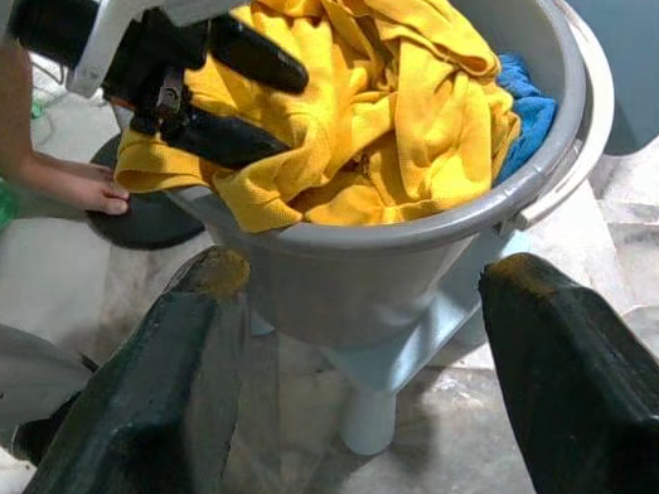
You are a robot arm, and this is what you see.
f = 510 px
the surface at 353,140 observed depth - 32.1 cm
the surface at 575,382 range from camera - 6.6 cm
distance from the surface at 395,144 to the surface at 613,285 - 76.2 cm
